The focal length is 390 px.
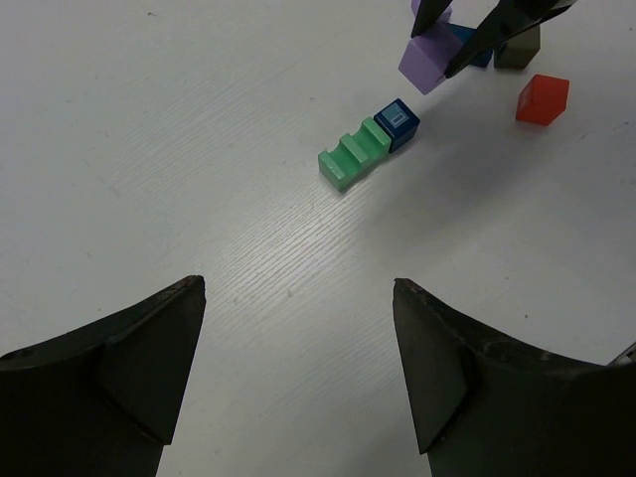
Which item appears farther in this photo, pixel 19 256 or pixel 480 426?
pixel 19 256

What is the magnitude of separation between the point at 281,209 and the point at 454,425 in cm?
28.8

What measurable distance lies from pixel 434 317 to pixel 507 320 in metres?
0.267

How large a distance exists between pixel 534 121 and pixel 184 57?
345 mm

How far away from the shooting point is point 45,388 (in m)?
0.063

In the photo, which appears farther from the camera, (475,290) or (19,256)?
(19,256)

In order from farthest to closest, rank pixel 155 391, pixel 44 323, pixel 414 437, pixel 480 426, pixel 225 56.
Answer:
pixel 225 56 > pixel 44 323 > pixel 414 437 > pixel 155 391 > pixel 480 426

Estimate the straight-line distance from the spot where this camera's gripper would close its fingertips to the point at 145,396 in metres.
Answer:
0.066

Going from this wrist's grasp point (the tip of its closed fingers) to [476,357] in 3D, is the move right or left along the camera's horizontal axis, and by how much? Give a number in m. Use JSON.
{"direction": "right", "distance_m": 0.037}

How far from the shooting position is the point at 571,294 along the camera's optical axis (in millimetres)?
327

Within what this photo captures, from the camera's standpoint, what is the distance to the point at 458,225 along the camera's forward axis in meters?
0.344

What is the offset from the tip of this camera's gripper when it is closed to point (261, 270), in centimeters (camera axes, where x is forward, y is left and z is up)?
(19.8, 3.8, -0.9)

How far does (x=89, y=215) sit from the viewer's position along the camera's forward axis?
0.369 meters

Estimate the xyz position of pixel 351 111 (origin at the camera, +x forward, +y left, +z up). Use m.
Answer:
(0.372, -0.039, 0.125)

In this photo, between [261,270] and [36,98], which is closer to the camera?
[261,270]

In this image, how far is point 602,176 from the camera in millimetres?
344

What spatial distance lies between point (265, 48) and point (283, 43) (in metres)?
0.019

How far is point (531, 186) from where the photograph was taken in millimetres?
347

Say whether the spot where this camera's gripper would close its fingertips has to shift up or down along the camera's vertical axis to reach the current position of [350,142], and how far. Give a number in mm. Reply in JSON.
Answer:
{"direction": "up", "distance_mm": 102}

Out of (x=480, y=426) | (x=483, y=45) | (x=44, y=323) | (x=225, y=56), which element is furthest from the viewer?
(x=225, y=56)

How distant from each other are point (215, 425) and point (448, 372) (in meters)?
0.290

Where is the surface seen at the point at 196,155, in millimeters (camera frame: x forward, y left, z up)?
(373, 110, 83)

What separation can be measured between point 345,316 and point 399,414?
0.091 metres

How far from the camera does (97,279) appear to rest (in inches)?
14.01

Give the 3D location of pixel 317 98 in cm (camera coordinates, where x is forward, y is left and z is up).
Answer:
(37.7, -0.7, 13.9)

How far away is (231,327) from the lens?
0.340 meters

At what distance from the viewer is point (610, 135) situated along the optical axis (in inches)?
13.83
